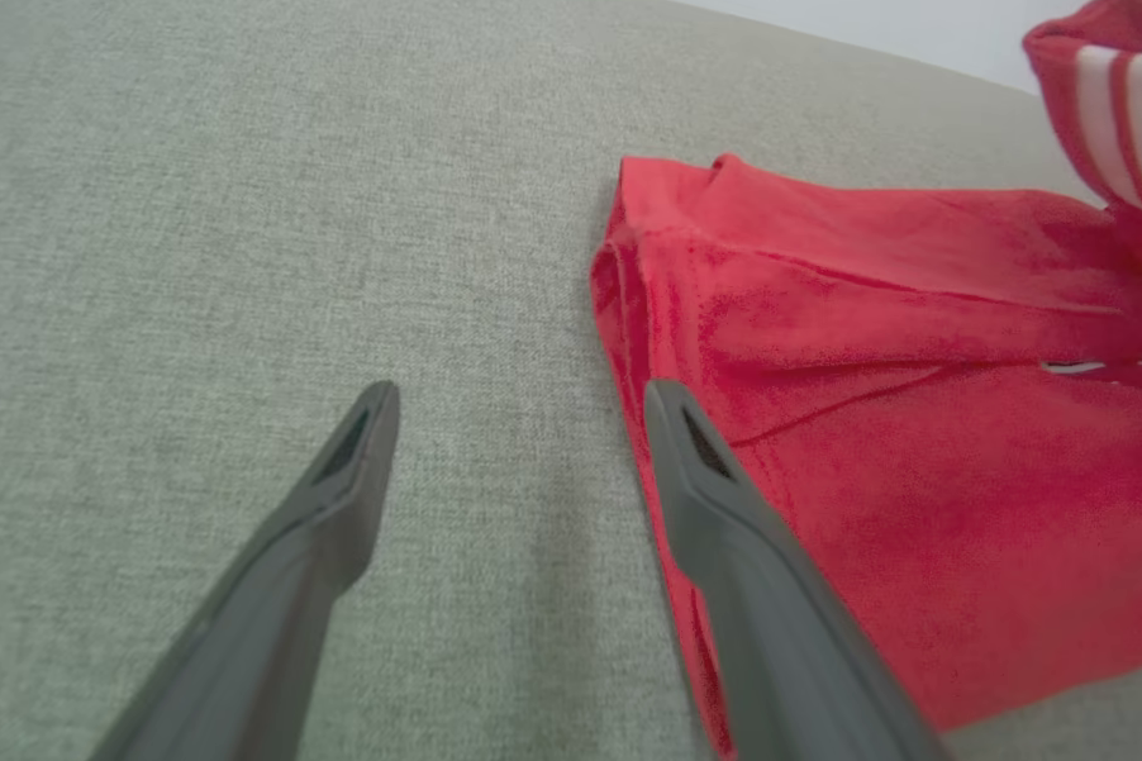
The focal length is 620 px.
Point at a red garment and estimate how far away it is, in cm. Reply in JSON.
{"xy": [1057, 522], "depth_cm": 14.7}
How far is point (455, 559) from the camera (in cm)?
12.0
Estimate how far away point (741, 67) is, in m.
0.280
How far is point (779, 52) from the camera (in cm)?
30.6
